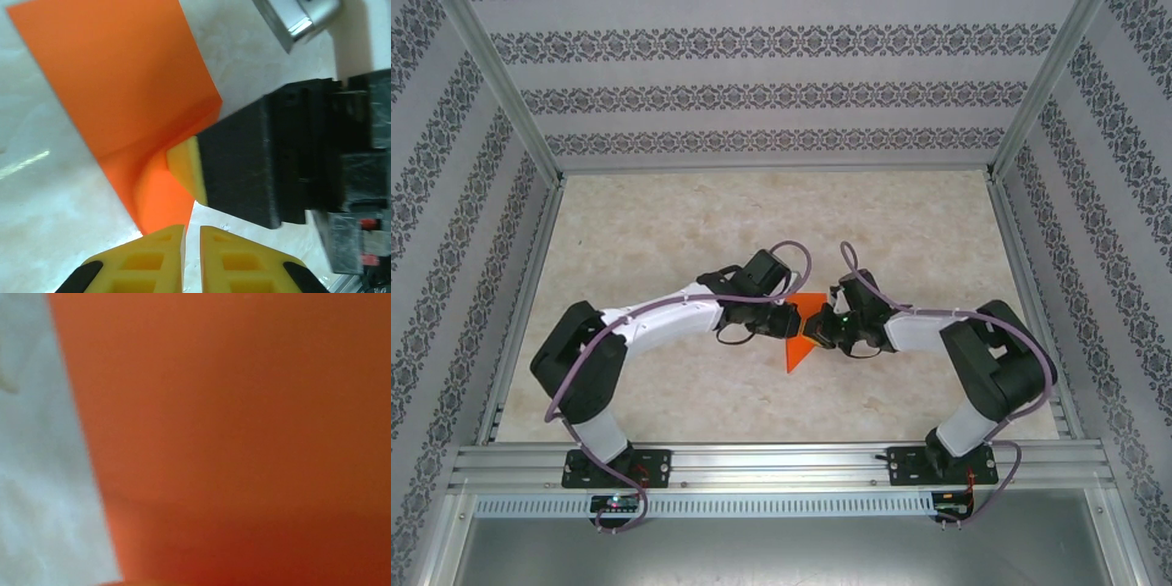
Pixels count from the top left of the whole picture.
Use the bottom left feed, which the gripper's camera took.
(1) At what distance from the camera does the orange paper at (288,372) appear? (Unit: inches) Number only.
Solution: 3.1
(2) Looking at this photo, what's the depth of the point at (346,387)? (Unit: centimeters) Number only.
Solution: 7.2
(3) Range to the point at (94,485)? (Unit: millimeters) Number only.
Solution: 130
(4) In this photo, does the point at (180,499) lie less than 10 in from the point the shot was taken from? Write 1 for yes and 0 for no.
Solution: 1
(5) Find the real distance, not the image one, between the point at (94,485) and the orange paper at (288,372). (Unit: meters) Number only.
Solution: 0.071
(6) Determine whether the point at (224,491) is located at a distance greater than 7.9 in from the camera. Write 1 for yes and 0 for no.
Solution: 0
